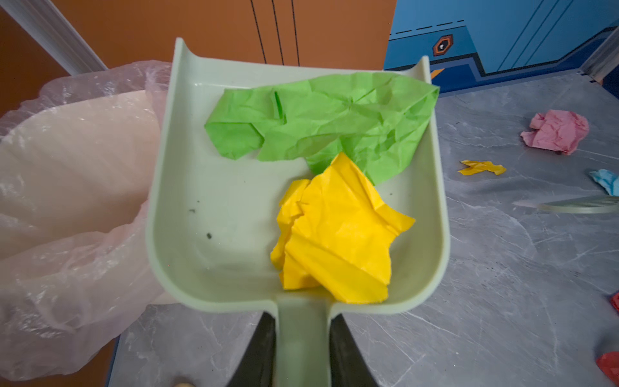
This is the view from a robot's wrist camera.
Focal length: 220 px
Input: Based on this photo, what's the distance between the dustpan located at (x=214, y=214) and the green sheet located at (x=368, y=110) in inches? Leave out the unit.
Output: 3.7
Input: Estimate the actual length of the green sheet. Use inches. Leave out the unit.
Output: 4.2
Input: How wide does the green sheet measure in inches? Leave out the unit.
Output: 2.0
